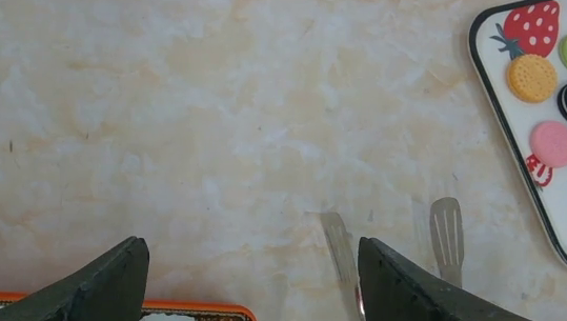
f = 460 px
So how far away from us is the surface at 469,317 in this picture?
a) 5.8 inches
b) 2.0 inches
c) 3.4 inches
c)
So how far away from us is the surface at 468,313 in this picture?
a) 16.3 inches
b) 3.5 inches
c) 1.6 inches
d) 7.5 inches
b)
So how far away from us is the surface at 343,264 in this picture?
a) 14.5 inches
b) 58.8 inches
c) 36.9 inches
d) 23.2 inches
a)
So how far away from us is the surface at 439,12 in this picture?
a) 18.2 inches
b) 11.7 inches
a)
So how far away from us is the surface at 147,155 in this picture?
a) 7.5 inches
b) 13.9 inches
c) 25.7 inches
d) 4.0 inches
b)
